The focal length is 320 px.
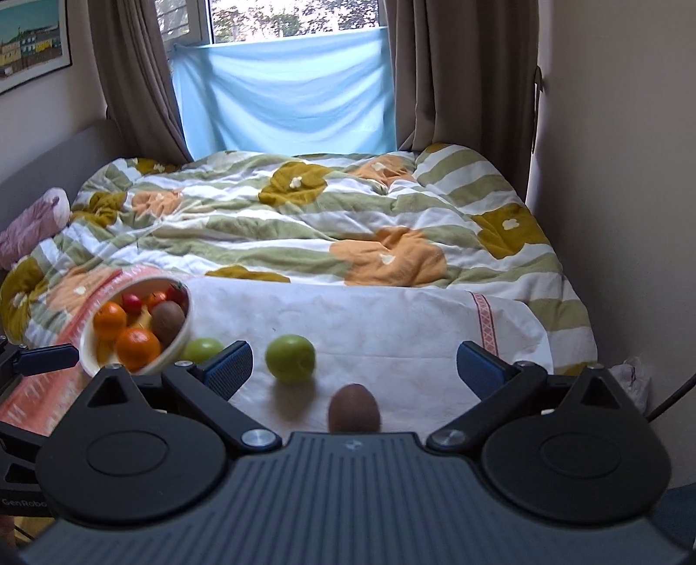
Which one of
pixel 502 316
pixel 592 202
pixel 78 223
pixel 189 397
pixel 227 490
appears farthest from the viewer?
pixel 78 223

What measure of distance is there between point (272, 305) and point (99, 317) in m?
0.261

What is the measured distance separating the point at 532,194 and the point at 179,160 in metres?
1.761

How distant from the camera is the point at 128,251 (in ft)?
3.018

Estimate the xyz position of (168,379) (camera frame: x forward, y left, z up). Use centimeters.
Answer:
(7.7, 5.1, -3.2)

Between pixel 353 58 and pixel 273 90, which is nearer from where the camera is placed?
pixel 353 58

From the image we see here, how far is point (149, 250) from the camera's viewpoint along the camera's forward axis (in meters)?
0.927

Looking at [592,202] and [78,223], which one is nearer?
[592,202]

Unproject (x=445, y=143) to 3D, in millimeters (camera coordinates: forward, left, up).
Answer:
(1159, -363, 482)

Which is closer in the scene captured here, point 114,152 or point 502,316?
point 502,316

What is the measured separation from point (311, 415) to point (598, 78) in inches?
43.14

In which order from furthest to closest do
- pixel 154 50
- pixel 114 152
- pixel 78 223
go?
pixel 114 152
pixel 154 50
pixel 78 223

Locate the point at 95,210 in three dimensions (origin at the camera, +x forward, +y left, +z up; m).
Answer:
(1.018, 1.064, 0.237)

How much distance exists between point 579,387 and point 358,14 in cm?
160.5

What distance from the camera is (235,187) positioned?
3.687ft

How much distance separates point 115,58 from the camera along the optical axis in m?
1.057

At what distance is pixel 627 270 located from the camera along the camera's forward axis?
0.614 meters

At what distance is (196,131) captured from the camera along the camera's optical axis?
1518 millimetres

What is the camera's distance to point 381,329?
0.391m

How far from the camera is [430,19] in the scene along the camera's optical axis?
0.885 meters

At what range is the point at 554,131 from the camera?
0.981 metres

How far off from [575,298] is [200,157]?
1.788m

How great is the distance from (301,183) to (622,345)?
108.6 centimetres
